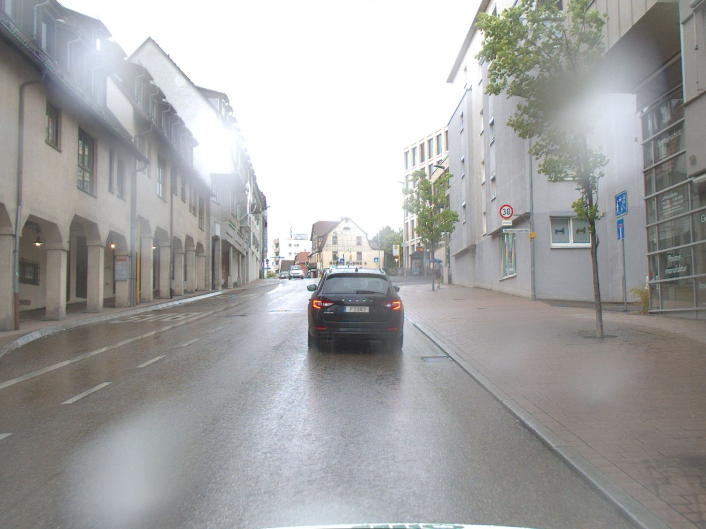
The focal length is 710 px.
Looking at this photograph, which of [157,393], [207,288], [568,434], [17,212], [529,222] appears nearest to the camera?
[568,434]

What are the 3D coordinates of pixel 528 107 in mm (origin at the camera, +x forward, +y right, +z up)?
(13772, 3421, 2912)

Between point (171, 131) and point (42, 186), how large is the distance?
801 inches

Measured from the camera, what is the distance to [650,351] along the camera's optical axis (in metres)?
11.3

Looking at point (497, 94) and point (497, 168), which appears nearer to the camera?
point (497, 94)

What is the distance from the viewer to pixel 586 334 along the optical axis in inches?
557

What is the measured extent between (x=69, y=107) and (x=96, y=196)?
11.9ft

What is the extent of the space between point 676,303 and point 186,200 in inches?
1121

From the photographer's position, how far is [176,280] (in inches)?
1553

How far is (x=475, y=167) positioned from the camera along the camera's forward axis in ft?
137

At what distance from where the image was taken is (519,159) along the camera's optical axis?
3065 centimetres

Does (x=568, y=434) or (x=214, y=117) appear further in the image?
(x=214, y=117)

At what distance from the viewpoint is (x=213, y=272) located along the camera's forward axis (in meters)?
57.0

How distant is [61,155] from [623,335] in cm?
1655

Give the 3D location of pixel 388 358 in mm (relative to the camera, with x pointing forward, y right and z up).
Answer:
(12064, 600, -1510)

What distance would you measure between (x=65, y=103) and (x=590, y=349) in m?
17.1

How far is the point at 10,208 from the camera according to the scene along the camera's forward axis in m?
17.9

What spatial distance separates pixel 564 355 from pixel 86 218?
57.0 feet

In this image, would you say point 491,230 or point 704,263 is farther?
point 491,230

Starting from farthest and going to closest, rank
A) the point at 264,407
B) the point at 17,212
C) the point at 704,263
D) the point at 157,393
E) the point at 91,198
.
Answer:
1. the point at 91,198
2. the point at 17,212
3. the point at 704,263
4. the point at 157,393
5. the point at 264,407

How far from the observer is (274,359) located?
11.8 m

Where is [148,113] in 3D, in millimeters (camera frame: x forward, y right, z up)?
(34643, -9894, 6962)

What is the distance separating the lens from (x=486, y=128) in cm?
3711
